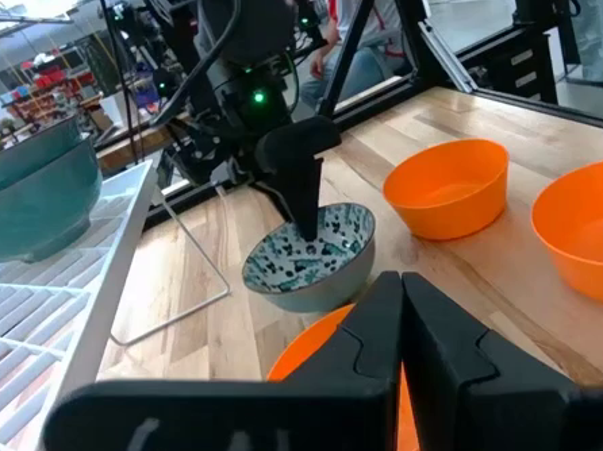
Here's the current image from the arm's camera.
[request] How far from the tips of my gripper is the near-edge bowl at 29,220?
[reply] 259 mm
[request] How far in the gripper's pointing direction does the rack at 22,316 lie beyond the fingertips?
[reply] 109 mm
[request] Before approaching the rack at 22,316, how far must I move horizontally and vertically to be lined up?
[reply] Left by 201 mm; down by 76 mm
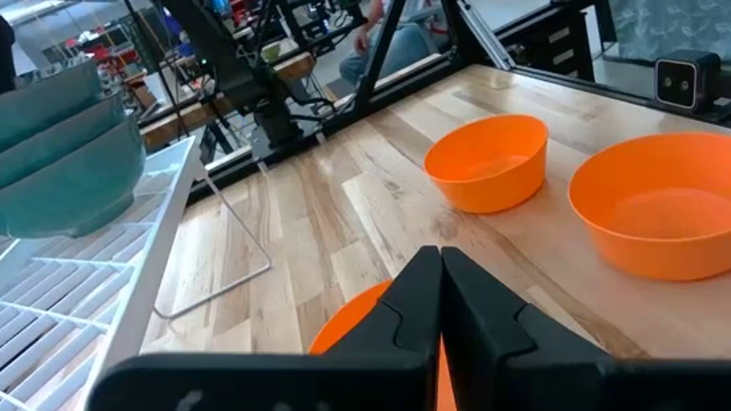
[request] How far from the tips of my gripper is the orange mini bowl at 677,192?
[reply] 293 mm
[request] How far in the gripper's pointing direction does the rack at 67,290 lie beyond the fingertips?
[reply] 108 mm
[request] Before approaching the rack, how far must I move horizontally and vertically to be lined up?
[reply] Left by 200 mm; down by 76 mm
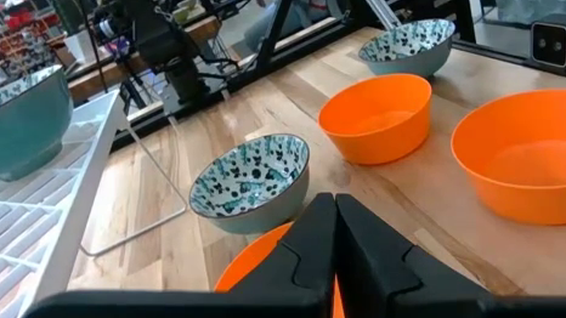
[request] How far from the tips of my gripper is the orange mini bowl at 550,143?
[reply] 293 mm
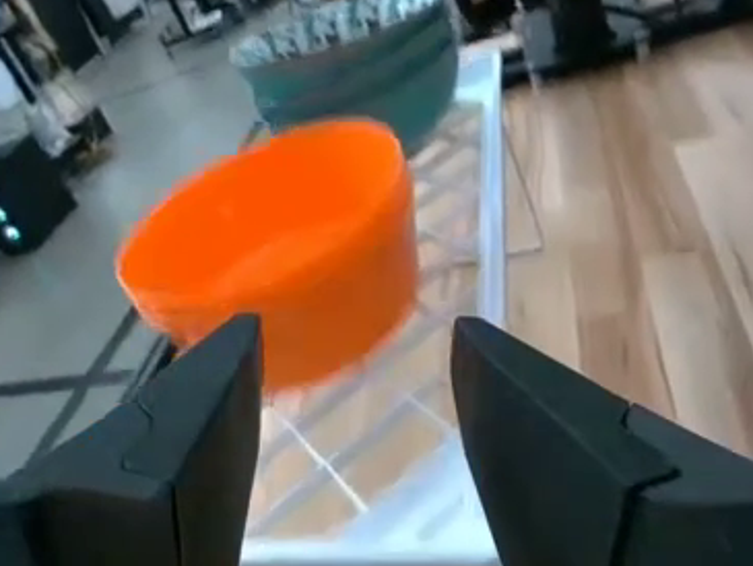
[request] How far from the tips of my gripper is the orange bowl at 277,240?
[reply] 203 mm
